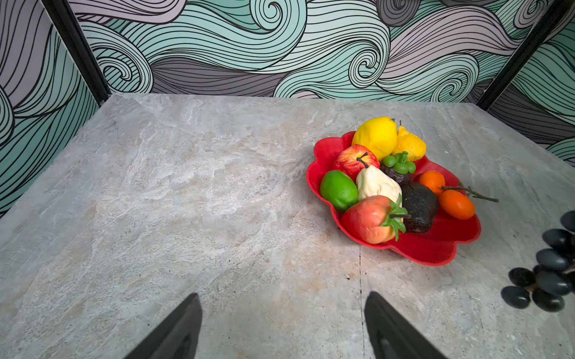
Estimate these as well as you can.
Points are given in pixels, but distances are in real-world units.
So how far is pixel x=300, y=101 from pixel x=172, y=264?
498 millimeters
Find the distance between pixel x=147, y=86 and the camera.
546 millimeters
closer to camera: pixel x=59, y=175 or pixel x=185, y=99?
pixel x=59, y=175
What's the depth of pixel x=133, y=335 in this frame?
197 millimeters
Ranking pixel x=300, y=101 and pixel x=88, y=284 by distance from the camera, which comes out farther?
pixel x=300, y=101
I want to know how far pixel x=172, y=264 is from the camera.
248 millimeters
